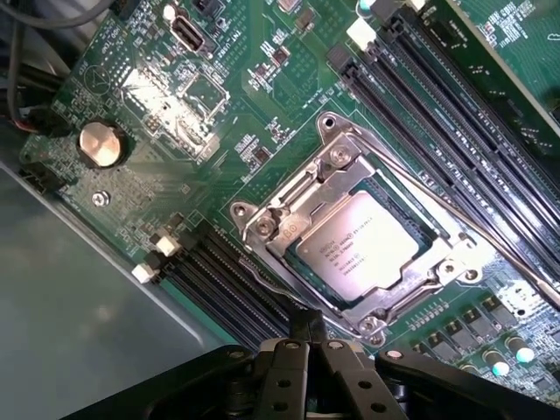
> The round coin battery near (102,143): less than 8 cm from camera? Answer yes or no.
no
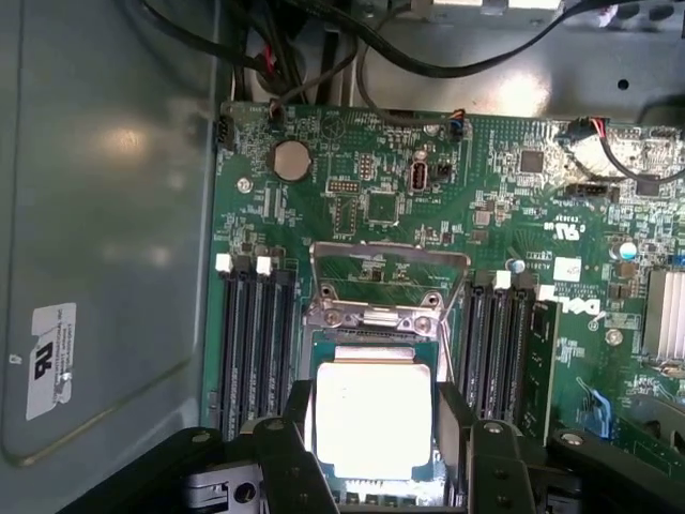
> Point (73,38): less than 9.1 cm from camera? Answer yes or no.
no
